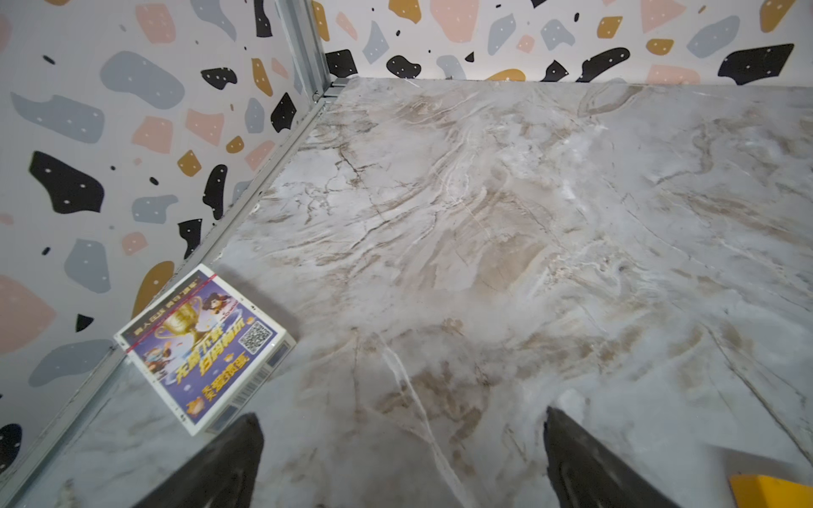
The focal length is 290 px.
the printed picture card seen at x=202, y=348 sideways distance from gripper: Left 11.4 centimetres
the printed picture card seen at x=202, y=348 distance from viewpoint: 16.2 centimetres
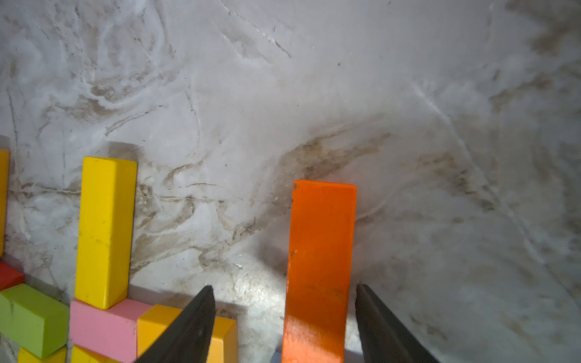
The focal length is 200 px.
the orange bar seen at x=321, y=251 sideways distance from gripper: Right 1.5 centimetres
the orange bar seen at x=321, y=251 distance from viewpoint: 9.2 centimetres
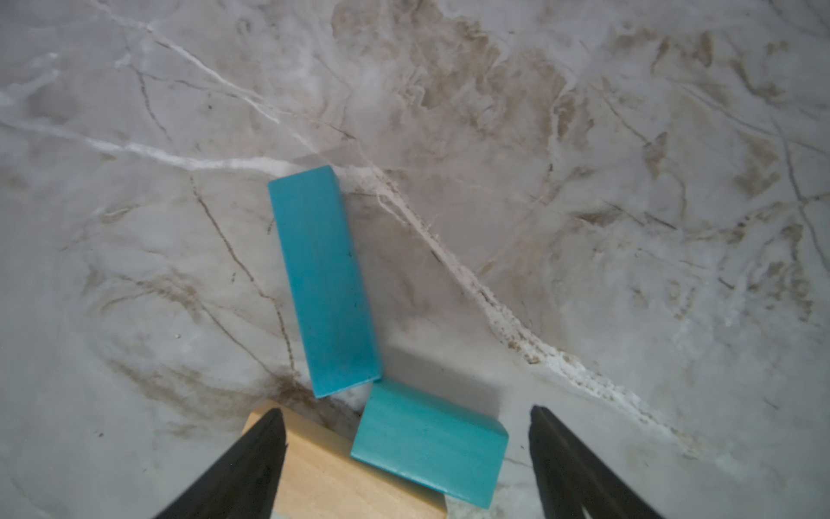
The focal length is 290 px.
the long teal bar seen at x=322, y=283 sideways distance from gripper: Left 3.8 centimetres
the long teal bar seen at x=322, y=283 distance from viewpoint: 12.4 centimetres
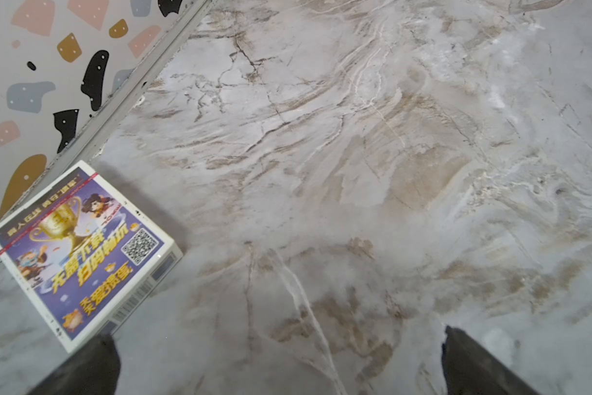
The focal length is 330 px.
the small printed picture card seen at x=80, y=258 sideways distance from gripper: Left 10.0 centimetres
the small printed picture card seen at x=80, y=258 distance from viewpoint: 16.6 centimetres
